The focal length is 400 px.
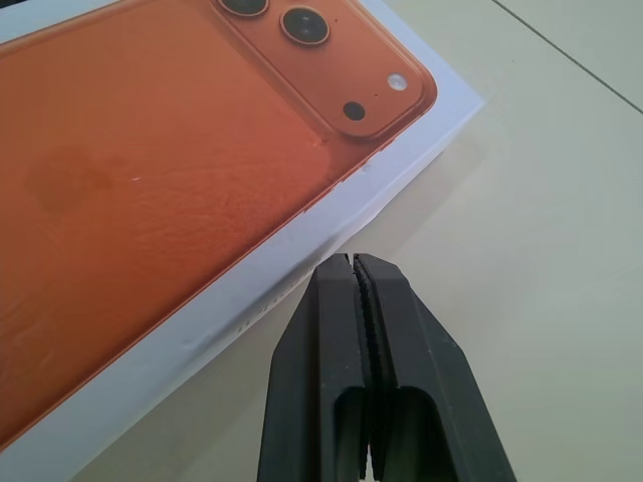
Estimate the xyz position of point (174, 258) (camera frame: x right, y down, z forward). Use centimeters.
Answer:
(-3.1, 0.4, 8.6)

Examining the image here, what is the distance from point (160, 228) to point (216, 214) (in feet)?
0.042

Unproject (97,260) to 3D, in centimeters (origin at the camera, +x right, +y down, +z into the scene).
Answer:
(-4.6, 0.4, 8.3)

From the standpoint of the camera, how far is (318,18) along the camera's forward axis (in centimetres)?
12.1

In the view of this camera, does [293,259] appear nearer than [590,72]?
Yes

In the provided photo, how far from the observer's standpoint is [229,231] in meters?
0.091

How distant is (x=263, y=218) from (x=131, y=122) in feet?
0.132

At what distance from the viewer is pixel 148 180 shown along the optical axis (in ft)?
0.300

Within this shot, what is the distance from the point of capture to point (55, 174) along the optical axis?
8.7 centimetres

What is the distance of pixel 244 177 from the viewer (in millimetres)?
97

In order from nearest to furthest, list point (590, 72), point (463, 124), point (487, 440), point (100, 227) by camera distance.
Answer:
1. point (487, 440)
2. point (100, 227)
3. point (463, 124)
4. point (590, 72)

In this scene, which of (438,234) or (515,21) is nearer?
(438,234)

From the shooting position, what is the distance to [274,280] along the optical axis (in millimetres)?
89

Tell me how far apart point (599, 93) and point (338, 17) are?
0.144m

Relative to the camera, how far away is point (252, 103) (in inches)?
4.16

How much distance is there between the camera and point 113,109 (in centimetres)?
9.6

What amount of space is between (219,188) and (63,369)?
0.049 meters

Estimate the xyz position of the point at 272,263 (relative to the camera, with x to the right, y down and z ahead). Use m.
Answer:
(-0.010, 0.005, 0.090)

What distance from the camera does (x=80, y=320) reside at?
0.078 metres

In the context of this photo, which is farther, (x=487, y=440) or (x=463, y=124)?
(x=463, y=124)

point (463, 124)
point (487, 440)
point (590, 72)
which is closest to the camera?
point (487, 440)

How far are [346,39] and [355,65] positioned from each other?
0.010 meters
